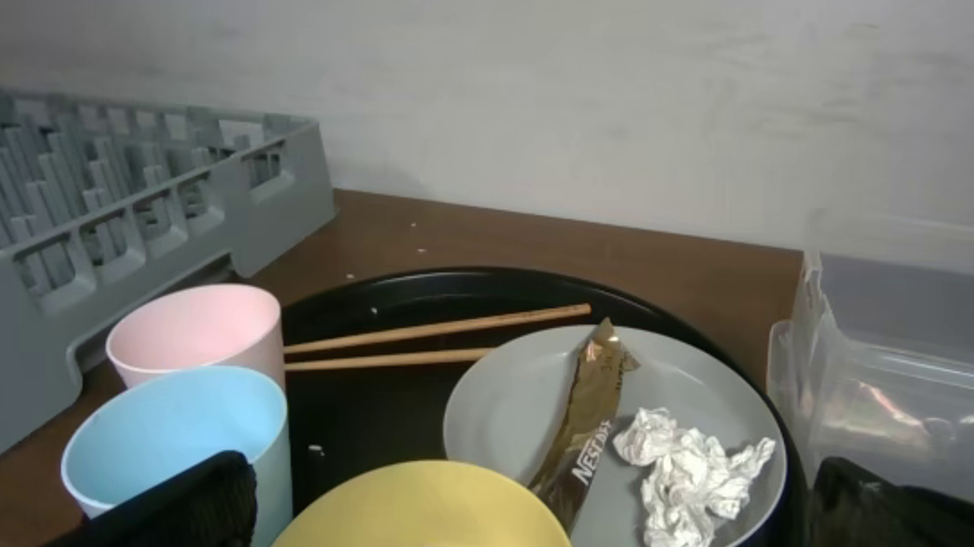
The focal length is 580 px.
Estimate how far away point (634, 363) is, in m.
0.39
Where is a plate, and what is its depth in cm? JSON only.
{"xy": [501, 424], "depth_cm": 34.8}
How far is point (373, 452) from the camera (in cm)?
32.9
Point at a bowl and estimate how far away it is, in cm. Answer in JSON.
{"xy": [431, 533], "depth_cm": 26.1}
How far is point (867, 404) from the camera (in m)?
0.27
